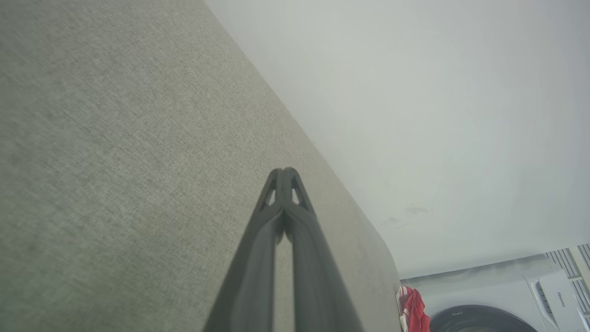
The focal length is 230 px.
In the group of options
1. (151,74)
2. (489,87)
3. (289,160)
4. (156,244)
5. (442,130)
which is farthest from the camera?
(442,130)

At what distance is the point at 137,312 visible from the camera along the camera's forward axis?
0.129 m

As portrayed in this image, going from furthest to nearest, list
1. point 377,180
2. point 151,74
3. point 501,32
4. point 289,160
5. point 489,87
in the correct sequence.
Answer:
point 377,180 → point 489,87 → point 501,32 → point 289,160 → point 151,74

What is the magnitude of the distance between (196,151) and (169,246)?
0.267 feet

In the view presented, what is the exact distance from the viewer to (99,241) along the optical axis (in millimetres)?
125

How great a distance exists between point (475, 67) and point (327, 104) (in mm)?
375

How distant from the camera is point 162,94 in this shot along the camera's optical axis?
0.637 feet

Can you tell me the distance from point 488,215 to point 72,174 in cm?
115.1

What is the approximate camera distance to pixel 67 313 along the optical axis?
105mm

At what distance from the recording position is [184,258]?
0.161 m

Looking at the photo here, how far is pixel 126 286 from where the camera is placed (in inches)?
5.08

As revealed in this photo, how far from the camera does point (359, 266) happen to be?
396mm

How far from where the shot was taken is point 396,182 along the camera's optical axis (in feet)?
2.572

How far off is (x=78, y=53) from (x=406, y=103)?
653 millimetres

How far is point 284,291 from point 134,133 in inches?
7.81

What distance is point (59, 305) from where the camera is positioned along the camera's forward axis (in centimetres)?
10.4

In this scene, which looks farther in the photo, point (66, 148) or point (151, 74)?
point (151, 74)

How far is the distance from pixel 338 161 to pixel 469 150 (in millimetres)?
400

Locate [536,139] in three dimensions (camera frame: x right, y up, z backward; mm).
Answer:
(711, 59, -633)

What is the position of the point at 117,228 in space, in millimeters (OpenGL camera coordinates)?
(-109, -42, -134)

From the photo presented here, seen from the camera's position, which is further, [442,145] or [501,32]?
[442,145]

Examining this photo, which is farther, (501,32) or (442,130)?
(442,130)

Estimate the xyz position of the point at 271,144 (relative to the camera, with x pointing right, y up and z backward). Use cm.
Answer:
(-3.3, 2.0, -31.4)
